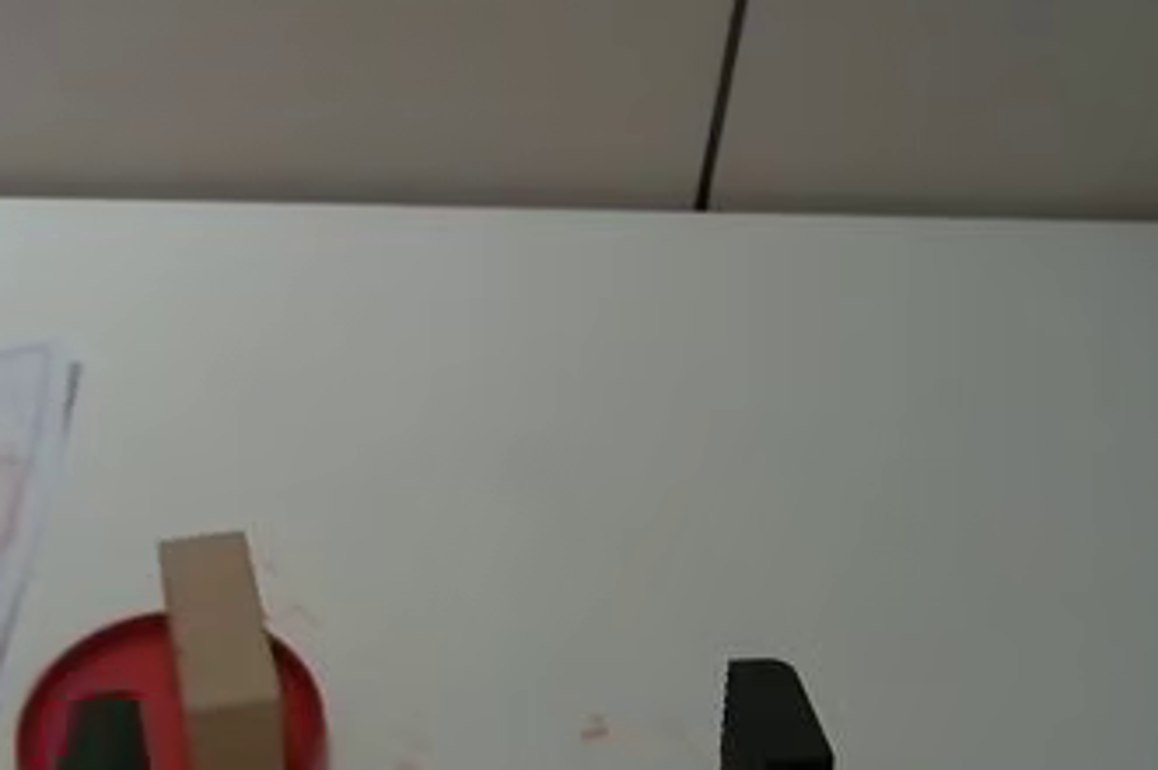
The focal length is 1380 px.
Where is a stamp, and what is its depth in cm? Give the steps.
Location: (218, 649)
Opposite edges: (175, 676), (275, 660)
Apparent size = √((275 - 175)² + (676 - 660)²) = 101 px
Actual size ≈ 1.8 cm
Depth = focal length · actual size / apparent size = 1380 · 1.8 / 101 = 24.6 cm
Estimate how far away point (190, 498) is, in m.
0.348
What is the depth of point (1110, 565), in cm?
33.9
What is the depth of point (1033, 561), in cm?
34.0
